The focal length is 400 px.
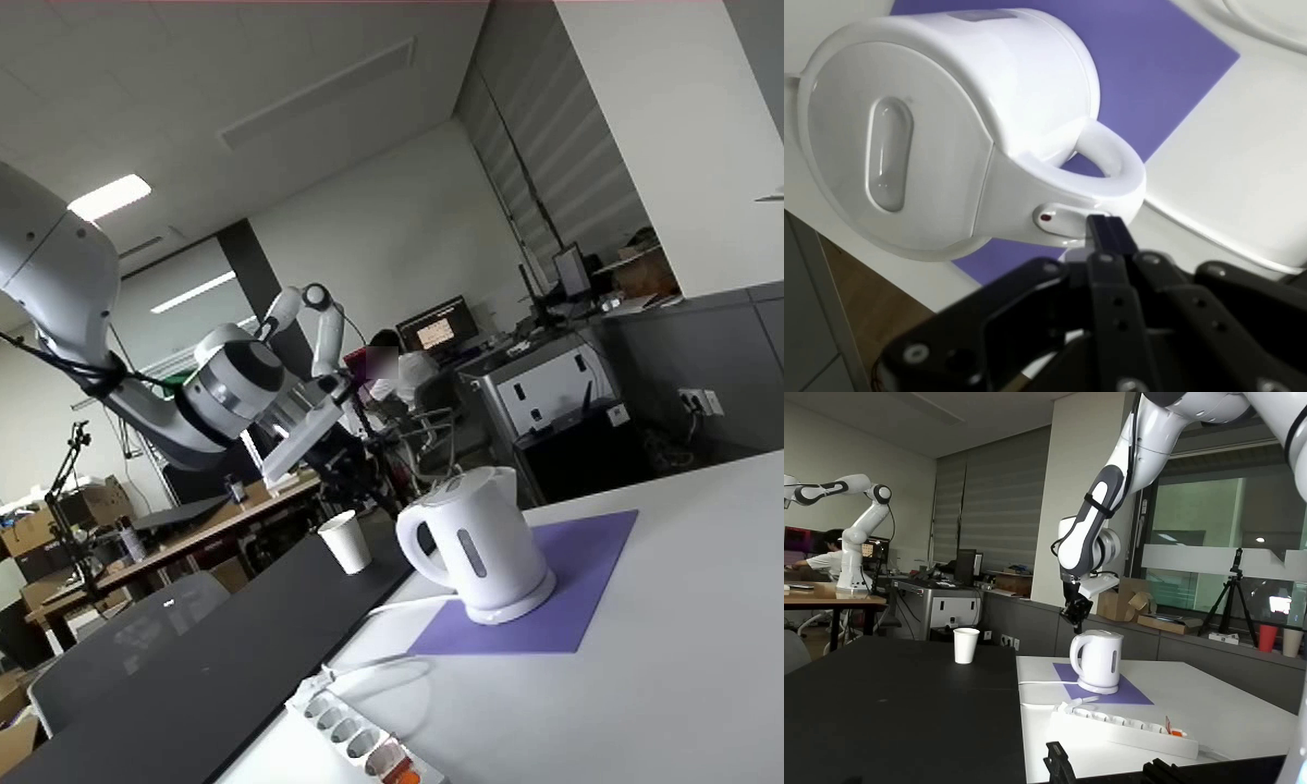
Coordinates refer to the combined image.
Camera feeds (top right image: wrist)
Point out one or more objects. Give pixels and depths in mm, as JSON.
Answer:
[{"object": "oval button", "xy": [1062, 219], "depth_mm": 181}]

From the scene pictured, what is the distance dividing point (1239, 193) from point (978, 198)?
232mm

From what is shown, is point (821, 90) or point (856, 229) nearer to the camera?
point (821, 90)

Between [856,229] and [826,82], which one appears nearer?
[826,82]

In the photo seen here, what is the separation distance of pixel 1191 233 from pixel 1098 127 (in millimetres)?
135

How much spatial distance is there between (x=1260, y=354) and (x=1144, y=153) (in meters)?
0.267

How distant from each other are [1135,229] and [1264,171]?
0.112 metres

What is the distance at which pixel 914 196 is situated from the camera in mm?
191

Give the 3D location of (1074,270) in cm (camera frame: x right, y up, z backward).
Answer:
(0.9, -2.4, -12.9)

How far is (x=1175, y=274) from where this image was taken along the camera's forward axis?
0.392 feet

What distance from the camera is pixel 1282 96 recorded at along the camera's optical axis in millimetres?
289

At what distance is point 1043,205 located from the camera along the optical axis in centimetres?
17.9

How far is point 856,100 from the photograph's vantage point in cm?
18.2

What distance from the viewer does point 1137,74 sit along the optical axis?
31.3cm

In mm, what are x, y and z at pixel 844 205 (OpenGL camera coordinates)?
(-109, -5, -213)

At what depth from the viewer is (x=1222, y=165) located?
31.9cm

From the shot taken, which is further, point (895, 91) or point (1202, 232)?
point (1202, 232)

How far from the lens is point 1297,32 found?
27.2cm
